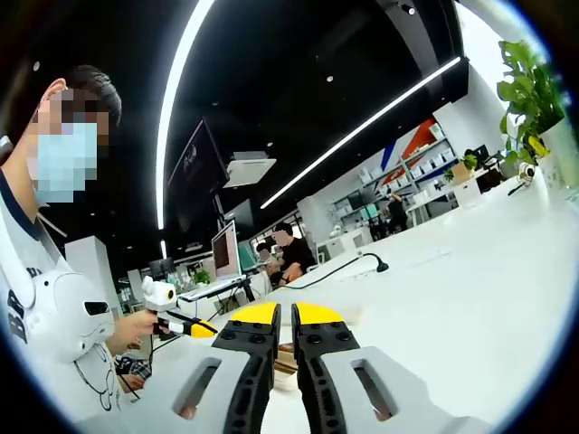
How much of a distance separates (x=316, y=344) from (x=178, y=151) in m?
3.298

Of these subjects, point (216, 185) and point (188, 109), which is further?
point (188, 109)

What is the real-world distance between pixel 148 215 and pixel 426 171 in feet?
22.130

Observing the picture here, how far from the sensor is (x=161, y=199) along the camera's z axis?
10.161ft

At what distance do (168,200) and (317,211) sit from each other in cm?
409.3

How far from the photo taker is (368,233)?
3.989m

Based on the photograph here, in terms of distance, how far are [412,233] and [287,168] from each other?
3.897m

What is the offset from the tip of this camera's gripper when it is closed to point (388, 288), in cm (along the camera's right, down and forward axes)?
(20.0, 9.7, 21.1)

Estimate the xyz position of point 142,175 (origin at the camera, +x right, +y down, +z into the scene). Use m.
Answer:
(-2.546, -0.709, 2.586)

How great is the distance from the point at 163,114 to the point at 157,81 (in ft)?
1.500

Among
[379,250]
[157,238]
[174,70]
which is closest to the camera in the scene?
[379,250]

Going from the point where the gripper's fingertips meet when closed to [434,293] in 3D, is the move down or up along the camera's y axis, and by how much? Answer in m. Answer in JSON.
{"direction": "down", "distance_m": 0.066}

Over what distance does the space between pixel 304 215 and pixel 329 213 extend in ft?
2.533

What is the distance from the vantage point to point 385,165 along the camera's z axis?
4509 mm

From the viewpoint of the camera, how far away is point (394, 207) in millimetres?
3872

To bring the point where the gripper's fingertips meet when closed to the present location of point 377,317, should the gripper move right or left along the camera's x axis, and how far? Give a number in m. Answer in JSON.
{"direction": "right", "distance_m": 0.132}

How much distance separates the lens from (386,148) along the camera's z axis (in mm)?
4443

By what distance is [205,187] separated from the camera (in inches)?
32.02

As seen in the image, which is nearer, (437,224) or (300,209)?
(437,224)

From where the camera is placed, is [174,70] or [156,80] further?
[156,80]

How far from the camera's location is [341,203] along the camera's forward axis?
18.068 feet

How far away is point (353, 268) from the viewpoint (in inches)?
26.38

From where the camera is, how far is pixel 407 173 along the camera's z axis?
3963 millimetres

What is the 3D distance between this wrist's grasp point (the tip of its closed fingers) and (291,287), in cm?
68.2

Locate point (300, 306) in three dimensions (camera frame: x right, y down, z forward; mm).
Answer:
(7, 51, 99)

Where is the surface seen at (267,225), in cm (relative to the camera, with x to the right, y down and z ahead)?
(-60.3, 28.1, 568.3)

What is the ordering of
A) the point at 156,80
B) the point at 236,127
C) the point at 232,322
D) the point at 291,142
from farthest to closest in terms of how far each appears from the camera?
the point at 291,142 → the point at 236,127 → the point at 156,80 → the point at 232,322
